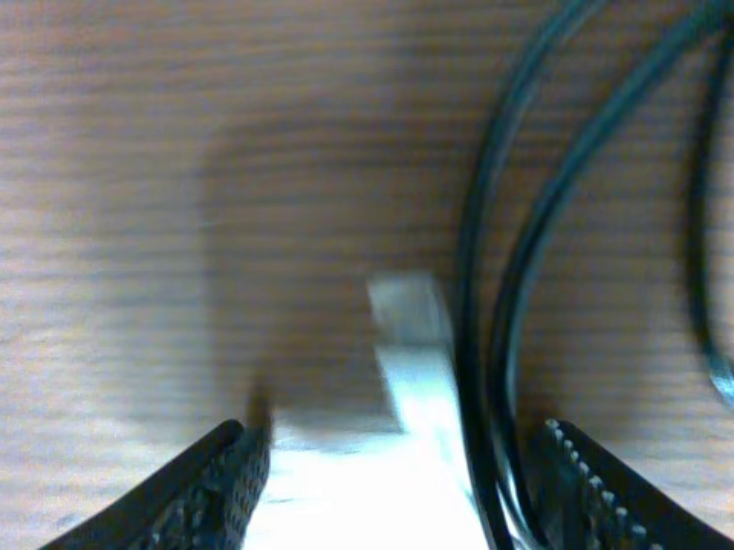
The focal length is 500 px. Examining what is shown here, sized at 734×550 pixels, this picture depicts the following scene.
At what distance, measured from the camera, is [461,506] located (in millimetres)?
97

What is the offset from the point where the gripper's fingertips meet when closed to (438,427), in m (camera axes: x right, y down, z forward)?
(0.009, -0.005, -0.001)

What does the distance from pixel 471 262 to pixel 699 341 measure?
0.044 metres

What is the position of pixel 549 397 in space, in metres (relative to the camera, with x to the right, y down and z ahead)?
(0.034, 0.023, 0.090)

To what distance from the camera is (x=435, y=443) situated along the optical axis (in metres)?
0.095

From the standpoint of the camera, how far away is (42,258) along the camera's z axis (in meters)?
0.094

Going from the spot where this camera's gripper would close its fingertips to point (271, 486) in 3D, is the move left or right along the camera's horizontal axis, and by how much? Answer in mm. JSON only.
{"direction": "left", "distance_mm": 24}

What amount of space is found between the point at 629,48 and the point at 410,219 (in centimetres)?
4.4

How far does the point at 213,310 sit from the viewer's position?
0.093 meters

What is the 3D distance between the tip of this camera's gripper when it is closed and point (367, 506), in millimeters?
14

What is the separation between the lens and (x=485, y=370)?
9.0 cm

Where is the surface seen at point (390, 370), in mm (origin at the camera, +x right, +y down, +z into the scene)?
(5, 18, 92)

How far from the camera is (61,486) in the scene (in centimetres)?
10.6

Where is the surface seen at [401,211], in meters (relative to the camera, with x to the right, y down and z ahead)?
(0.006, -0.011, 0.085)

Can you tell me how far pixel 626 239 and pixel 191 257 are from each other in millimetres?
76

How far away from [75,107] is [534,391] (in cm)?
9.5

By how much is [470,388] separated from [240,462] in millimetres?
44

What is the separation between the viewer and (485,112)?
0.262 feet

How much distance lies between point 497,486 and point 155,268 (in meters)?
0.076

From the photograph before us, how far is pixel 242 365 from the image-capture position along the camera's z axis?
95 mm

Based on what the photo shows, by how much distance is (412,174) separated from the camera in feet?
0.274
